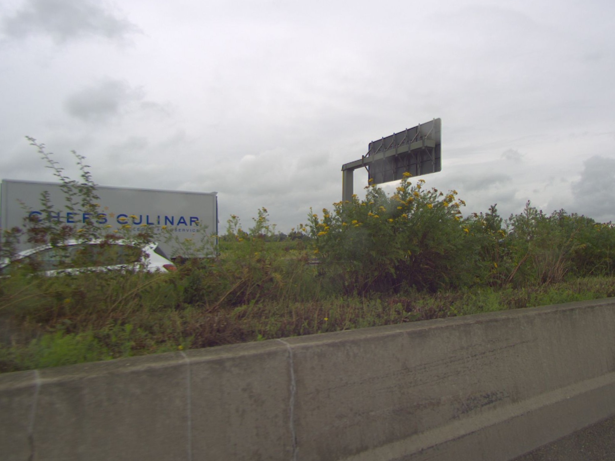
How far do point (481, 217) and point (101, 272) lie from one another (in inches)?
193

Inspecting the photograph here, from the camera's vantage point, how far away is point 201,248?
3850mm

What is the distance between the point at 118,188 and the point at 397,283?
11.9 metres

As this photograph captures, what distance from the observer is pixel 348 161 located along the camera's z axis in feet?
94.8

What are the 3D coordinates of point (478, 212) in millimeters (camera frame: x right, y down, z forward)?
(2449, -250, 5631)

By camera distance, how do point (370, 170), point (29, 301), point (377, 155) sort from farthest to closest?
point (370, 170), point (377, 155), point (29, 301)

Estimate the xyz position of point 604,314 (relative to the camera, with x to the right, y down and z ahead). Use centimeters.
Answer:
(284, 77, 371)

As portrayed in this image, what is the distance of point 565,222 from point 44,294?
7.63m

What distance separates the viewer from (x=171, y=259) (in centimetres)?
362

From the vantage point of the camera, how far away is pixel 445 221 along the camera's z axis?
505cm

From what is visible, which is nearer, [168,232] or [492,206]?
[168,232]

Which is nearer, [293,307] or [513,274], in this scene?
[293,307]

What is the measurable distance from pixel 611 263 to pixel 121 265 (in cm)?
842

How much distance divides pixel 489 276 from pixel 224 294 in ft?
12.2

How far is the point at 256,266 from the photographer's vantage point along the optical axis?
3.68 metres

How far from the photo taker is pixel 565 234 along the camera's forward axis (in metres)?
6.89

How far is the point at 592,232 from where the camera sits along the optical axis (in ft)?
23.0

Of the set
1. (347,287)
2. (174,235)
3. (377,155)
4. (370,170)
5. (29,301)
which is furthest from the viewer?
(370,170)

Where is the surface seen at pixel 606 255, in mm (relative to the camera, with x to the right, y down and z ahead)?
(5541, 448, 7215)

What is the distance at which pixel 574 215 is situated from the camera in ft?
23.3

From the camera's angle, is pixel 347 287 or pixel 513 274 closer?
pixel 347 287

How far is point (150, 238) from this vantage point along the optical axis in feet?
11.2

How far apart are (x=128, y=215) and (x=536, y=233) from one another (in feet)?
19.9
